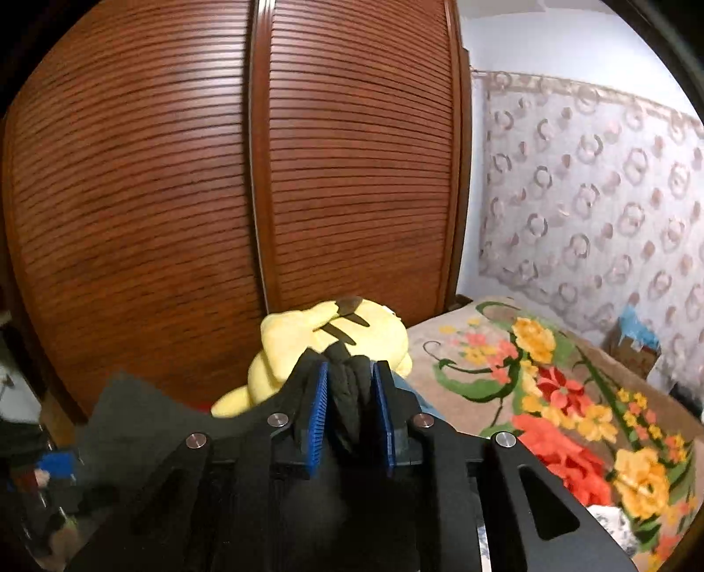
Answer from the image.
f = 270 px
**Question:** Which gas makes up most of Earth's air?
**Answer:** Nitrogen

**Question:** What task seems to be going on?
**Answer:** Handling a dark cloth or garment

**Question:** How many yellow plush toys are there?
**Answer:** One

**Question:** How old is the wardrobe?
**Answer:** The photo can't show how old the wardrobe is.

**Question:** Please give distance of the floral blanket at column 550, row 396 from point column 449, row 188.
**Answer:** Best guess: 81 cm.

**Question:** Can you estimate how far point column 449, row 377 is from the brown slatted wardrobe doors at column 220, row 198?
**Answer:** It comes to 74 cm.

